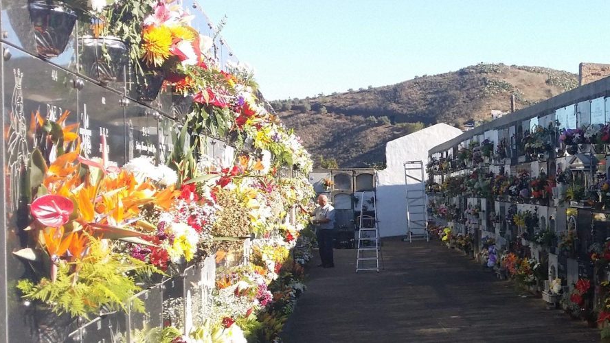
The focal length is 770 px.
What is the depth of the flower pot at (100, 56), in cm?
389.3
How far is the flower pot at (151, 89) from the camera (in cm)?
473.8
